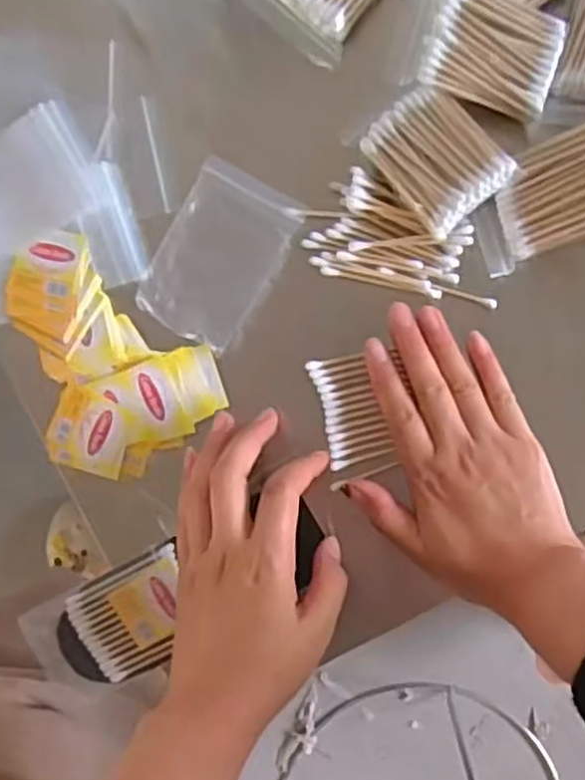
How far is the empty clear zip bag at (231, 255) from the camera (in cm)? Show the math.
Endpoints: (258, 179), (176, 335)
Actual size ~ 10.2 cm
Size in the image = sqrt((258 - 176)**2 + (335 - 179)**2) = 176 px
Focal length ~ 750 px
Depth = focal length * actual size / size in the image = 750 * 10.2 / 176 = 43.5 cm
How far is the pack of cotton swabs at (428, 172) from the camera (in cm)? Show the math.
Endpoints: (393, 103), (482, 204)
Actual size ~ 7.5 cm
Size in the image = sqrt((482 - 393)**2 + (204 - 103)**2) = 135 px
Depth = focal length * actual size / size in the image = 750 * 7.5 / 135 = 41.7 cm
